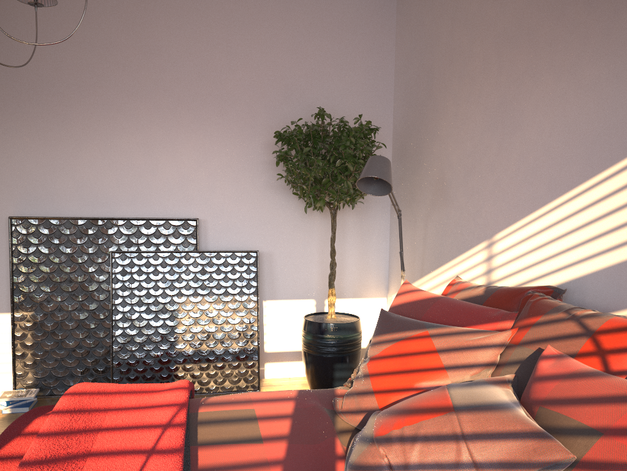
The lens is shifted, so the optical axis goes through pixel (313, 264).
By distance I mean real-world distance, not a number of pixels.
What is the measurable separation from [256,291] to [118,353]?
1.04 m

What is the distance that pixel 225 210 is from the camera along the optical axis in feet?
13.2

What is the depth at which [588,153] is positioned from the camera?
2.15 metres

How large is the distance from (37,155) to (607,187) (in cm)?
347

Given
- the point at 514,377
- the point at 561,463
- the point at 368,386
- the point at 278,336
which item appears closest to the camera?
the point at 561,463

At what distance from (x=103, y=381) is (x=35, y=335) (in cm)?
55

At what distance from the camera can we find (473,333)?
2042 mm

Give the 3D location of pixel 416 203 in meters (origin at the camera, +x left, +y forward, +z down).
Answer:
(-0.72, 3.81, -0.43)

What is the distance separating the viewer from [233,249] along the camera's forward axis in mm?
4075

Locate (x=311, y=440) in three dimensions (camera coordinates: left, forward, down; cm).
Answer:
(1, 190, 61)

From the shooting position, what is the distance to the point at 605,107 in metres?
2.07

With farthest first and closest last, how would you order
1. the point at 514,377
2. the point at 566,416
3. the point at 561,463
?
the point at 514,377, the point at 566,416, the point at 561,463

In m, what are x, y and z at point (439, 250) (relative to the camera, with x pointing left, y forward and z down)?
(-0.80, 3.46, -0.09)

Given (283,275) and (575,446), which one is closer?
(575,446)

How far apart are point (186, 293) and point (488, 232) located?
2097mm

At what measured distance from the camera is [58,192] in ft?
12.4

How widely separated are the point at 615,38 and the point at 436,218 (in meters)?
1.62

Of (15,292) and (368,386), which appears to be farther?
(15,292)

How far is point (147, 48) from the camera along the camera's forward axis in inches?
149

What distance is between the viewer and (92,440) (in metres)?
1.74

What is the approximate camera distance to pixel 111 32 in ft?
12.3

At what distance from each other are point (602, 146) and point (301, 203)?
239 cm

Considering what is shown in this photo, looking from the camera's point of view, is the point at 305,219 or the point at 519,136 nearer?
the point at 519,136
